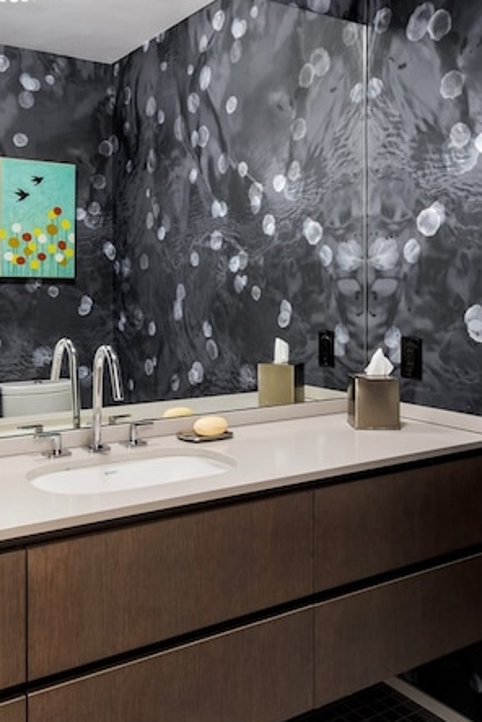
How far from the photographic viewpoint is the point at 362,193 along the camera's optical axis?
2.52 m

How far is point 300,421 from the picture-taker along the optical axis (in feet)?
8.12

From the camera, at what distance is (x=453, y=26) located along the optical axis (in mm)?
2211

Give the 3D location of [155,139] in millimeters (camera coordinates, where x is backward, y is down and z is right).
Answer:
(-2072, -598, -231)

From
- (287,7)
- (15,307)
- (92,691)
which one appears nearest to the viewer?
(92,691)

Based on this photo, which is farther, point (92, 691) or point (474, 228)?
point (474, 228)

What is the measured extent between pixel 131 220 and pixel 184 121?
0.34 metres

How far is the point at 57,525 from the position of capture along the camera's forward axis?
55.7 inches

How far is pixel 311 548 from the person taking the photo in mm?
1807

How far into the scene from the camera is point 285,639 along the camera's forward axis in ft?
5.82

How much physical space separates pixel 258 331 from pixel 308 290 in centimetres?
22

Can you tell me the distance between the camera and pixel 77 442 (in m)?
2.02

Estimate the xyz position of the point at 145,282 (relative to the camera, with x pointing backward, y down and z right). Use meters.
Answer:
(-2.09, -0.21, -0.26)

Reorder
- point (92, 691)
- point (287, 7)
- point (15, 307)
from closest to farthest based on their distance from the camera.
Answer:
point (92, 691)
point (15, 307)
point (287, 7)

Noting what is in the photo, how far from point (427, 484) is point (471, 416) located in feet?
1.06

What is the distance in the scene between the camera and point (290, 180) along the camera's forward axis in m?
2.38

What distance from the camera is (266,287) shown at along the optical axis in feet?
7.77

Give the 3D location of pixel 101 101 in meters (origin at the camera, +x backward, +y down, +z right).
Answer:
(-1.98, -0.67, -0.36)

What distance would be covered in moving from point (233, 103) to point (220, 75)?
0.29 ft

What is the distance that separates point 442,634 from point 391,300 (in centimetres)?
96

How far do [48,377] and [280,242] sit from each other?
32.9 inches

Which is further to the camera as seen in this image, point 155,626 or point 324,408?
point 324,408

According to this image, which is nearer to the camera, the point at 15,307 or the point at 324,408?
the point at 15,307
